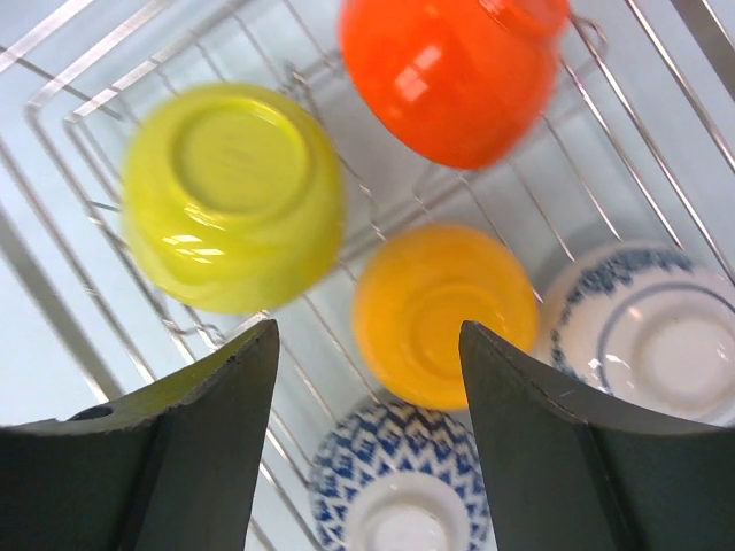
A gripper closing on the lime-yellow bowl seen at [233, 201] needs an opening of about 9.5cm.
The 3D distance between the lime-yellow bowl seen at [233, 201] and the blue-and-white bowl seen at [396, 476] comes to 16.8cm.
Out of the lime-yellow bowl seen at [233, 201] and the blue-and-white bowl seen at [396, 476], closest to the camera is the lime-yellow bowl.
